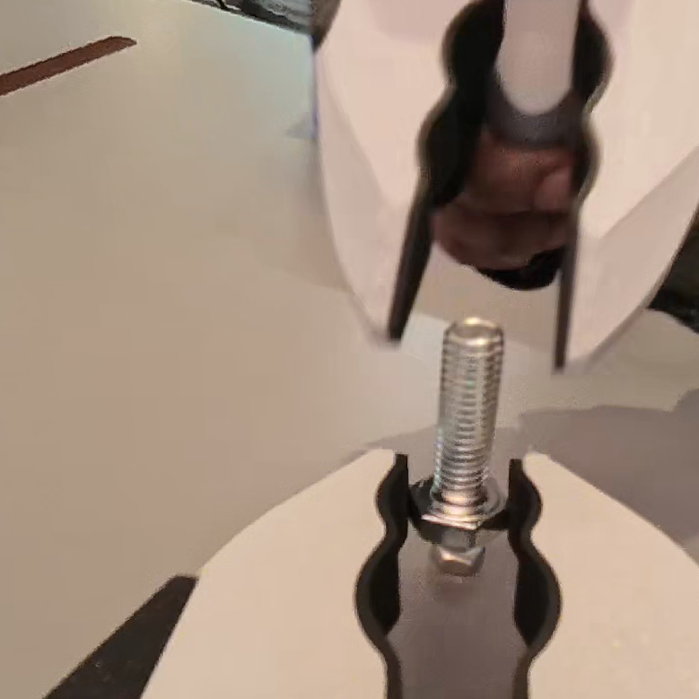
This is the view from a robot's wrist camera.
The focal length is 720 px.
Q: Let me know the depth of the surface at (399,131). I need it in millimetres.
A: The surface at (399,131) sits about 133 millimetres away.
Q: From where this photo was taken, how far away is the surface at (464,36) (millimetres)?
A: About 149 millimetres from the camera.
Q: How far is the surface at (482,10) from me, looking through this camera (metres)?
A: It's about 0.150 metres away.
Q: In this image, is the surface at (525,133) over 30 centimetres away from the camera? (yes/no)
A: no
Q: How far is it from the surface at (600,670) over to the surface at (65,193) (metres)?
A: It's about 0.412 metres.
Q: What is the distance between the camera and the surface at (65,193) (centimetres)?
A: It's 43.2 centimetres away.
